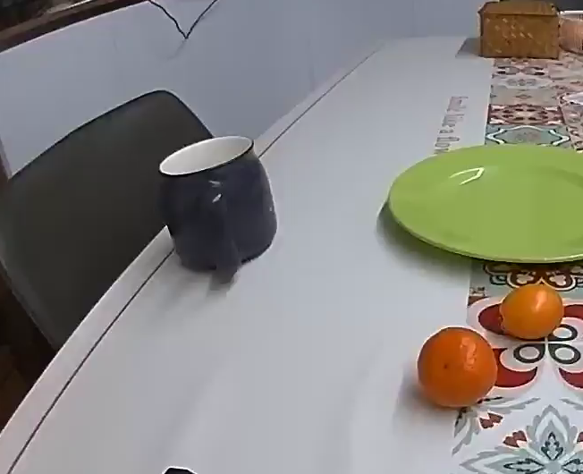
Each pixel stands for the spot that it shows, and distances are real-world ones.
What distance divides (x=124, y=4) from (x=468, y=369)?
1191mm

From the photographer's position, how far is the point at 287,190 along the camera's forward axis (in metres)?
0.559

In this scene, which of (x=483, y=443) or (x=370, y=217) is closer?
(x=483, y=443)

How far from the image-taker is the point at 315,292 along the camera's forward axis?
390 millimetres

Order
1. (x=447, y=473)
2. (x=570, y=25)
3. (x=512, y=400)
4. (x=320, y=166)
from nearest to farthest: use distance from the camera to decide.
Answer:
(x=447, y=473) → (x=512, y=400) → (x=320, y=166) → (x=570, y=25)

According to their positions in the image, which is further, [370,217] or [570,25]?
[570,25]

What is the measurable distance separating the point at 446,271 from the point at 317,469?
184mm

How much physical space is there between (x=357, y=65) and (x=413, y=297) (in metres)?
0.821

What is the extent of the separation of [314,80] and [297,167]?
166.4cm

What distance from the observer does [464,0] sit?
75.04 inches

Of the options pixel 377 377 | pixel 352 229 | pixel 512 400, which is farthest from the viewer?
pixel 352 229

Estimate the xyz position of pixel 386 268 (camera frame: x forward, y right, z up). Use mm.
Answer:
(397, 69, -23)

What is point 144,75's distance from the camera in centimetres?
124.8

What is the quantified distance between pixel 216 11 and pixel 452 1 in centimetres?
94.8

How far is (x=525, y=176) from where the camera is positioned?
47.8 centimetres

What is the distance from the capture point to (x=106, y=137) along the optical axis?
595 millimetres

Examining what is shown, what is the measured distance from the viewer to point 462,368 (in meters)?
0.250

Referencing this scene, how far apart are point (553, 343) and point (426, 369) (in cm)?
9.0

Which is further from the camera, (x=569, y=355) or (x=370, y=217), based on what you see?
(x=370, y=217)

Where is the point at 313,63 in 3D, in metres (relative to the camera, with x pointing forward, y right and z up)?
(2.149, 0.061, 0.699)

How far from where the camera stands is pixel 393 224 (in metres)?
0.454

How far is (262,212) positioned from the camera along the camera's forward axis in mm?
441

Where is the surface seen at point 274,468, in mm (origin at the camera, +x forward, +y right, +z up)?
(260, -12, -114)
